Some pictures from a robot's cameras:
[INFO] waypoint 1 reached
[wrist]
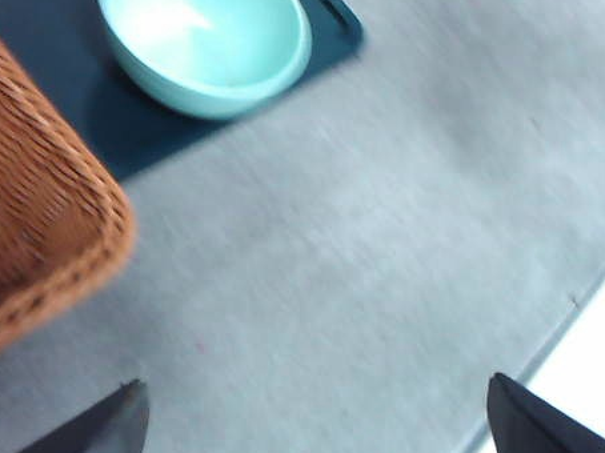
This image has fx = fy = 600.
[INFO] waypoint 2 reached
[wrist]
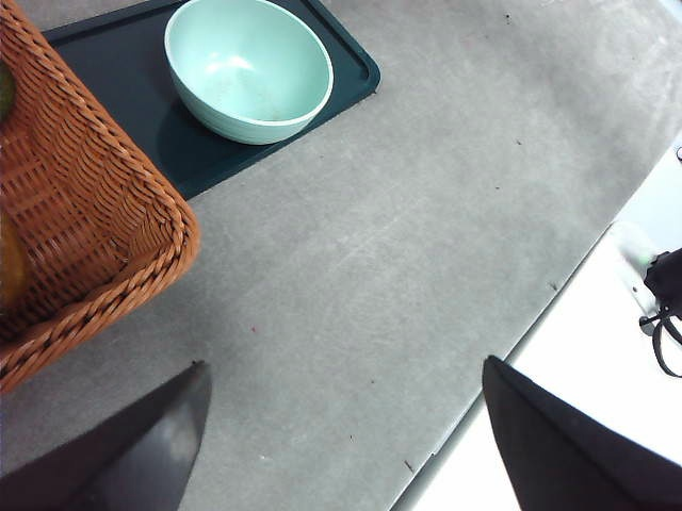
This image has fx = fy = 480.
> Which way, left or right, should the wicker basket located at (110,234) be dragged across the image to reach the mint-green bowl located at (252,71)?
Right
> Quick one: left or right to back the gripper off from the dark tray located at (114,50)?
Right
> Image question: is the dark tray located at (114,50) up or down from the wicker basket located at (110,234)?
Up
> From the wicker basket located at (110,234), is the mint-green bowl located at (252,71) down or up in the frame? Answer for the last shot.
Up
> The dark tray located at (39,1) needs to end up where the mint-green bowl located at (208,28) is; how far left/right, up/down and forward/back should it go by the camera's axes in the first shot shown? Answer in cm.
Right: 9.9 centimeters, down: 0.4 centimeters, forward: 3.4 centimeters
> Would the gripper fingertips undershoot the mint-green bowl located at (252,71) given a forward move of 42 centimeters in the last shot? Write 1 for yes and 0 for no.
0
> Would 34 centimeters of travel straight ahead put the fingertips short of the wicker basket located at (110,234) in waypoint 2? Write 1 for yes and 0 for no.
0
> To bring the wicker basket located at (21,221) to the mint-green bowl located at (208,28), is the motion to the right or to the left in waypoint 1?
Right
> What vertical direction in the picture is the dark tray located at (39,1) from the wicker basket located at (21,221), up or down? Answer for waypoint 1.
Up
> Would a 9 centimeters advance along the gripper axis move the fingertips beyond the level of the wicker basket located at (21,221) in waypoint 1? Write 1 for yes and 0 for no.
0
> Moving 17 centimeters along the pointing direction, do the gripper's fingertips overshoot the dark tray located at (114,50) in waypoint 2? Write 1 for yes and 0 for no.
0
